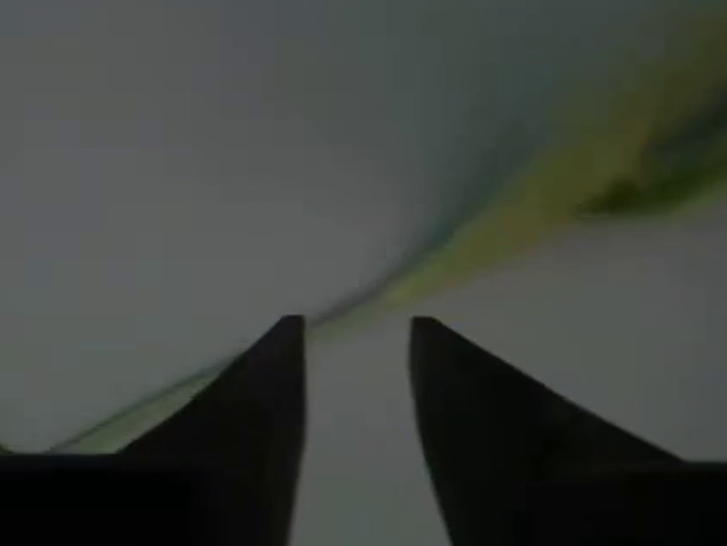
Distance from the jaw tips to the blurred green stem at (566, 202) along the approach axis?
approx. 1.7 inches
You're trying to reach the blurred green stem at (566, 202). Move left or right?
right
